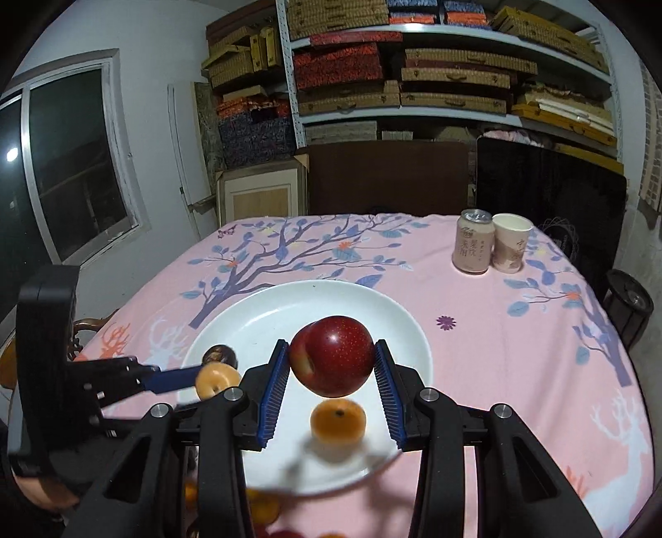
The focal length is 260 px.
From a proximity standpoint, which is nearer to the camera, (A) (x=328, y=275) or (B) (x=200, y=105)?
(A) (x=328, y=275)

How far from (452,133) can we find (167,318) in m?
1.372

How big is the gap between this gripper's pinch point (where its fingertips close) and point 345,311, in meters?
0.185

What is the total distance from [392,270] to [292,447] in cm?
29.9

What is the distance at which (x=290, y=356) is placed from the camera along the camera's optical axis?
0.109 m

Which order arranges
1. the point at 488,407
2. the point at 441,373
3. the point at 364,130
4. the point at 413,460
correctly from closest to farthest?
the point at 413,460, the point at 488,407, the point at 441,373, the point at 364,130

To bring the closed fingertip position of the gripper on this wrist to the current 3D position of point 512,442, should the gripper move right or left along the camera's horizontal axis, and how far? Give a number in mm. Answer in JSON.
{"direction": "right", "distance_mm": 49}

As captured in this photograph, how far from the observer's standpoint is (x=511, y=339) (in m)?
0.247

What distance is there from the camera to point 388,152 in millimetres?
1118

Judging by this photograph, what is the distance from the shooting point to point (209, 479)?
0.129 ft

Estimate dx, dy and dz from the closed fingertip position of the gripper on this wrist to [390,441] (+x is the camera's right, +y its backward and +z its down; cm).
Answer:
(4.3, -3.3, 8.4)

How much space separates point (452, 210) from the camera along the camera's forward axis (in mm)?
1135

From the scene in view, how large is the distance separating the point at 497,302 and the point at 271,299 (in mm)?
314

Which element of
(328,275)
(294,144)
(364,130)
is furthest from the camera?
(294,144)

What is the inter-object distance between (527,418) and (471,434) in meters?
0.187

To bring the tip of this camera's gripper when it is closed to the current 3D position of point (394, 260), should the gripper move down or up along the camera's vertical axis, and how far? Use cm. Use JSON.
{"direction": "up", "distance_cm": 7.4}

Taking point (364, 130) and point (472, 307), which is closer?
point (472, 307)

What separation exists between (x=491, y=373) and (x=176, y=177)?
1.647 m

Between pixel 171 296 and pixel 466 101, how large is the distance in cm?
135.2

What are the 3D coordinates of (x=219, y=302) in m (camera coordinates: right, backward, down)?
(-0.182, -0.383, 0.033)

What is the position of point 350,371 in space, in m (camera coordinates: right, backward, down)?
(0.007, -0.101, 0.037)

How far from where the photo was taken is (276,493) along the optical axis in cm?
13.0

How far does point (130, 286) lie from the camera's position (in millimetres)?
1061

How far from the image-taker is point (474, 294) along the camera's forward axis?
0.330 metres

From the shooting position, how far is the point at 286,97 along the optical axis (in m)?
1.517

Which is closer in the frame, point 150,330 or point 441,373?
point 441,373

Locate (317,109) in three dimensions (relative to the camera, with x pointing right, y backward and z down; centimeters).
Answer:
(-8.2, -110.3, -89.8)
